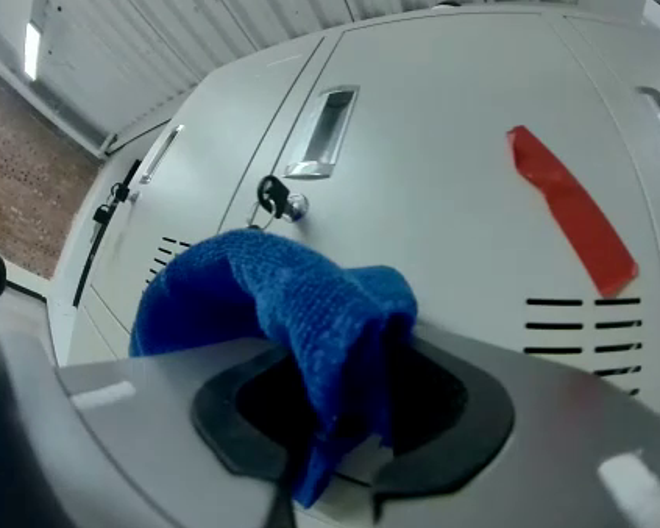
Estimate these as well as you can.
(1) Calculate the distance from the surface at (x=297, y=21) to the surface at (x=481, y=49). Roughly is fine.
Solution: About 1.50 m.
(2) Give me the range from the camera to the surface at (x=481, y=49). Roughly is fine.
Solution: That's 0.13 m.
(3) Tell me how far into the scene the surface at (x=241, y=141) sits, measured from the camera. Roughly is fine.
Solution: Estimated at 0.21 m.
(4) Let me know the depth of the surface at (x=559, y=211). Roughly is fine.
Solution: Close to 0.09 m.
